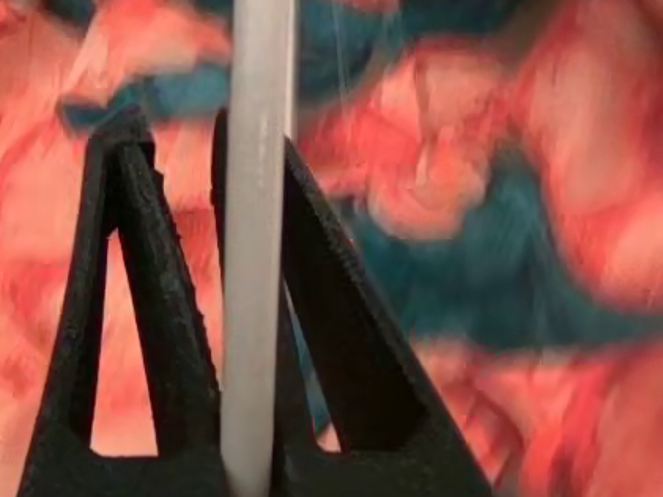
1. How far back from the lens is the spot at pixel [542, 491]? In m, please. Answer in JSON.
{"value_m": 0.234}
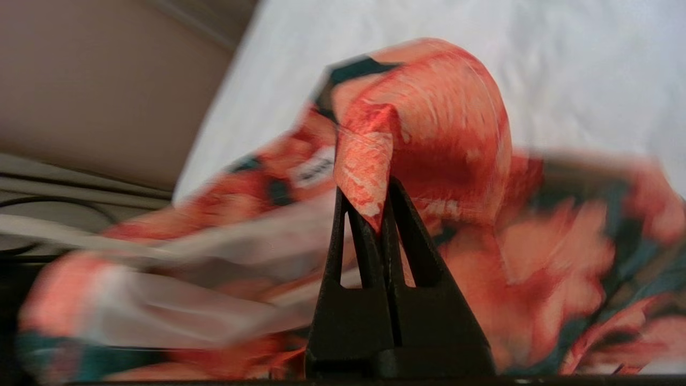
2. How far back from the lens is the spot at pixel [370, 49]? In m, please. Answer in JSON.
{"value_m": 0.547}
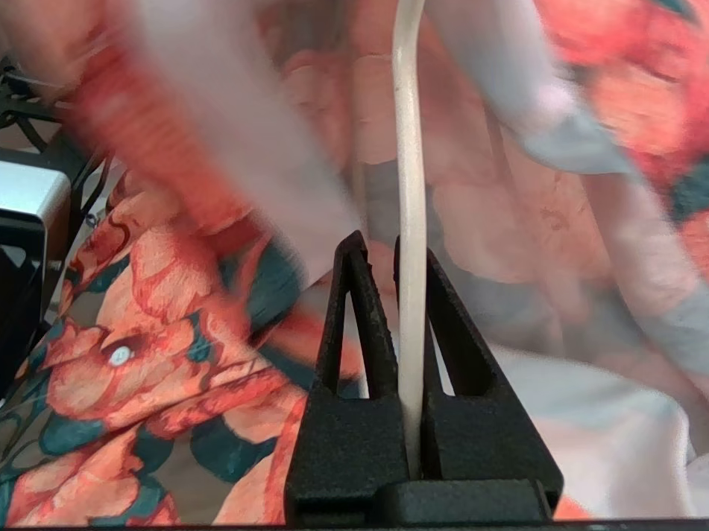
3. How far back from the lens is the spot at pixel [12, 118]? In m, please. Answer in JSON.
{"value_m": 0.495}
